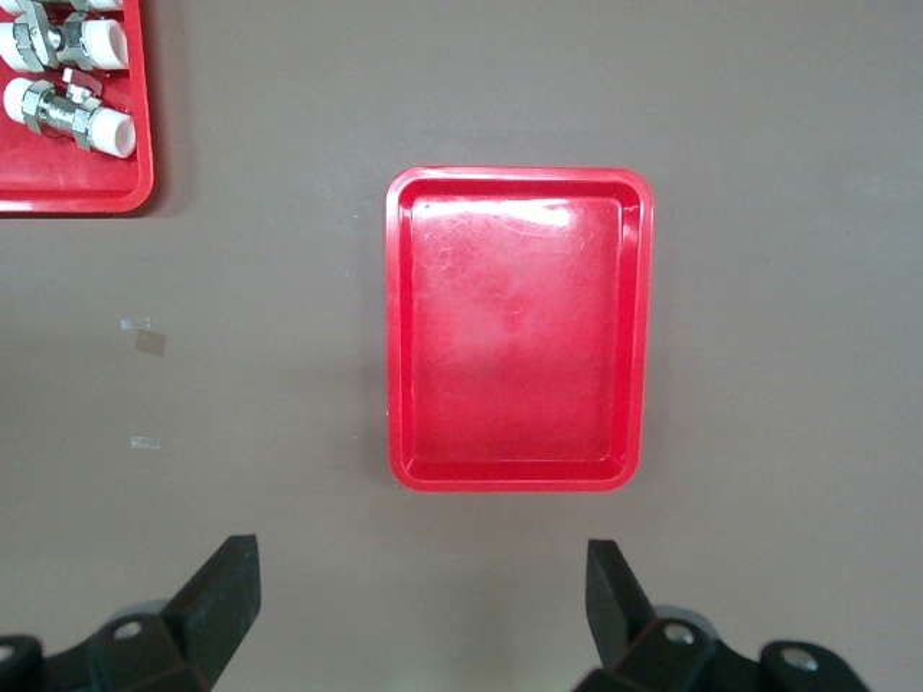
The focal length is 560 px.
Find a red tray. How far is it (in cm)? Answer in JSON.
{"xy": [521, 265], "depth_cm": 58.4}
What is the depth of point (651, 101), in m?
0.562
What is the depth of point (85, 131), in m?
0.515
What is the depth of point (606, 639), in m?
0.128
